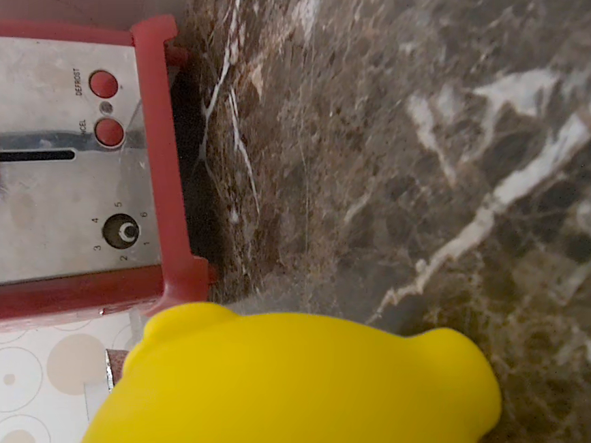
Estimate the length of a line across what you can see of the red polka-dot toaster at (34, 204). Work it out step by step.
True size: about 15.8 cm
Edge pixels: (23, 22), (41, 315)
Size in pixels = sqrt((41 - 23)^2 + (315 - 22)^2) = 294 px
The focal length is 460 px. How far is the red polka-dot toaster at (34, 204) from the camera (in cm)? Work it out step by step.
Depth = focal length * true size / size in pixels = 460 * 15.8 / 294 = 24.7 cm
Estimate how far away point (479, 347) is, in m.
0.118
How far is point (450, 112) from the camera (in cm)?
11.8
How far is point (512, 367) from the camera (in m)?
0.110
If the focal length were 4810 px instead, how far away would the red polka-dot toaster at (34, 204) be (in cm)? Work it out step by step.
Depth = focal length * true size / size in pixels = 4810 * 15.8 / 294 = 258.5 cm
